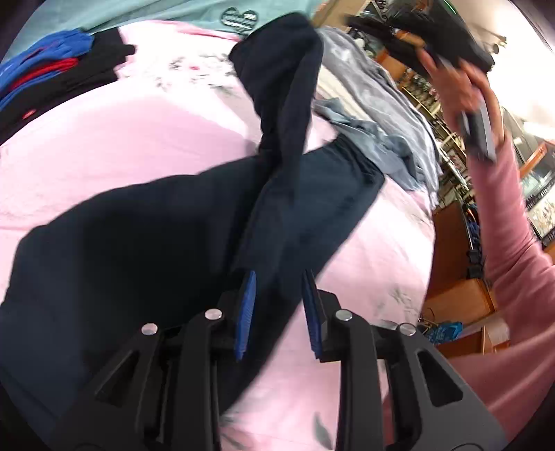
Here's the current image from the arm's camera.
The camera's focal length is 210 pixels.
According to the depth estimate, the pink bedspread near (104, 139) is 6.4in from the camera.
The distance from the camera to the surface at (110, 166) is 6.1in.
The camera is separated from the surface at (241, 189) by 7.6in.
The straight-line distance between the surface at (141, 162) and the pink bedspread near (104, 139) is 2.4in.
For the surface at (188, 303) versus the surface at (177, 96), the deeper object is the surface at (177, 96).
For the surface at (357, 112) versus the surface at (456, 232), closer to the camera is the surface at (357, 112).
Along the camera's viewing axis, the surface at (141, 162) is 6.9in out.
